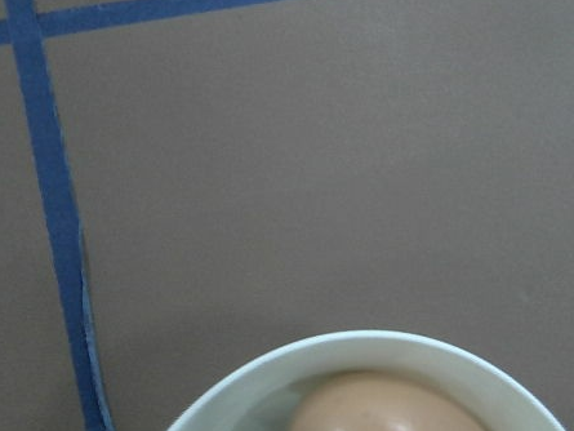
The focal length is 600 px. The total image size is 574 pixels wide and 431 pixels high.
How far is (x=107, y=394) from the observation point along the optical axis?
178 mm

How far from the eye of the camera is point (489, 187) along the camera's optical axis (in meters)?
0.21

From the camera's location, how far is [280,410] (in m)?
0.17

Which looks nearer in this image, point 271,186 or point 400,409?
point 400,409

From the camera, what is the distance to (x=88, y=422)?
17.5cm

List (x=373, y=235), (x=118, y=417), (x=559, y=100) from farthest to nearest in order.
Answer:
(x=559, y=100) > (x=373, y=235) > (x=118, y=417)

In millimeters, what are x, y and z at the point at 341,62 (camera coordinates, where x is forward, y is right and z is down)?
(221, 20, -56)

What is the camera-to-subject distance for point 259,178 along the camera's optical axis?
20.4 cm

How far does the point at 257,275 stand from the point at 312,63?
3.21 inches

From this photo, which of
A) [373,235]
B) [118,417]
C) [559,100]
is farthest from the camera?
[559,100]

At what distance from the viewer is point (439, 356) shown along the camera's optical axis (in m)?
0.15

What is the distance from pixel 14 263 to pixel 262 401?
0.09m

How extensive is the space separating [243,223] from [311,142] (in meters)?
0.04

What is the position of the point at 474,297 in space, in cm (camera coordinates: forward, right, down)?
(19.8, 6.3, 2.8)

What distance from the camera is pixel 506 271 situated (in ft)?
0.66

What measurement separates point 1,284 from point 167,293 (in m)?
0.05

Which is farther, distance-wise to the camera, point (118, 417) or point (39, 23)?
point (39, 23)

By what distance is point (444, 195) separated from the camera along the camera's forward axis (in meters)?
0.21

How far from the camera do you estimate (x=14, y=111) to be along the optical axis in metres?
0.20

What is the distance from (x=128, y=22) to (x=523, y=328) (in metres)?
0.17

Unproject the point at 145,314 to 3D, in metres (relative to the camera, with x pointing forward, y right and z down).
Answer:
(0.186, -0.043, 0.030)

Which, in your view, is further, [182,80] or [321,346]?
[182,80]

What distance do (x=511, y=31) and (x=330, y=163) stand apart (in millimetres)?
96
